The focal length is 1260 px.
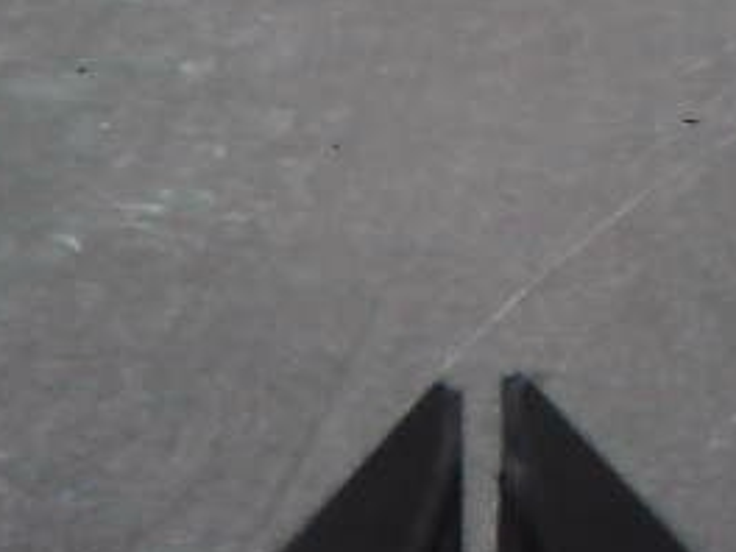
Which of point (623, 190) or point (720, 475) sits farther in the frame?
point (623, 190)

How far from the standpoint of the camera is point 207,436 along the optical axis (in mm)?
319

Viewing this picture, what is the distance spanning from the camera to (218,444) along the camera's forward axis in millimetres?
318

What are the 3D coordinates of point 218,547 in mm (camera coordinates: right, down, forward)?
(-32, 59, 292)

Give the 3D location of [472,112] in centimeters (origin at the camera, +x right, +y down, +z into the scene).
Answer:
(3.8, -5.9, 45.5)

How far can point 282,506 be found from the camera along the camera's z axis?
30.2 cm

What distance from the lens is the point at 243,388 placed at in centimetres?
33.4

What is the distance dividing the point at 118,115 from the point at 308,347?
0.468ft

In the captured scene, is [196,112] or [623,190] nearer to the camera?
[623,190]

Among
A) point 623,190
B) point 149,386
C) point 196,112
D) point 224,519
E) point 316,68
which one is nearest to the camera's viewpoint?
point 224,519

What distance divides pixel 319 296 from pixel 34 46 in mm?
190

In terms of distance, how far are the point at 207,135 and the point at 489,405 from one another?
0.160m

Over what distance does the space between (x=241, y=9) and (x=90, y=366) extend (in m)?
0.223

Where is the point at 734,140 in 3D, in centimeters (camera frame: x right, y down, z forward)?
(13.2, -4.8, 44.3)

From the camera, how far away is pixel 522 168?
42.3 centimetres

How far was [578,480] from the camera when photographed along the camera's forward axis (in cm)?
10.4

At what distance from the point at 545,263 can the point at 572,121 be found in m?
0.091

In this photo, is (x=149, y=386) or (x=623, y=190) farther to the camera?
(x=623, y=190)

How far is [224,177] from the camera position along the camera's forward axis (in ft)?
1.361

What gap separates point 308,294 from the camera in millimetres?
366

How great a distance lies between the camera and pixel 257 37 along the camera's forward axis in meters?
0.499

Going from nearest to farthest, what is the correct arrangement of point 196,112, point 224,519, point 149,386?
point 224,519
point 149,386
point 196,112

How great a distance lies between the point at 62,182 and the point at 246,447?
0.135m
